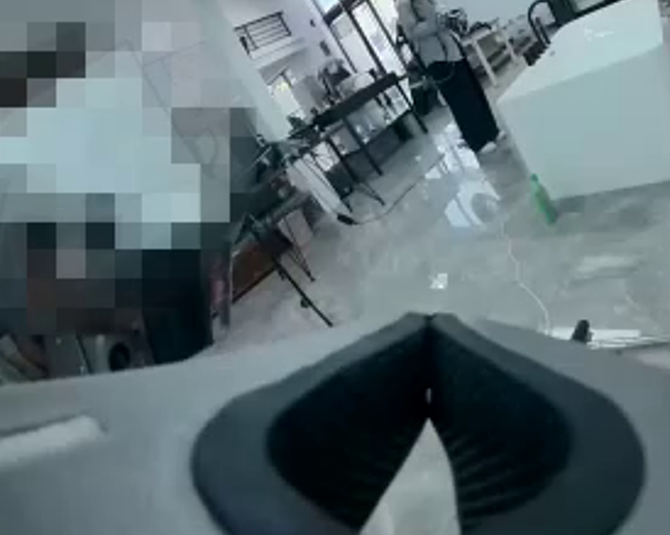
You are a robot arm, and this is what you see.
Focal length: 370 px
### Let me know the depth of the spot at pixel (446, 45).
1. 2.08 meters
2. 1.36 meters
1

### Let me know whether the spot at pixel (446, 72) is farther from the camera than 4 meters.
1. Yes
2. No
2

### Which lies at a shorter distance from the camera: the spot at pixel (654, 62) or the spot at pixel (265, 335)?
1. the spot at pixel (265, 335)
2. the spot at pixel (654, 62)
2

### How far is the spot at pixel (475, 103) from where the picture was taken?
1. 3.69 meters
2. 9.71 meters
3. 5.99 meters
4. 2.28 meters
4

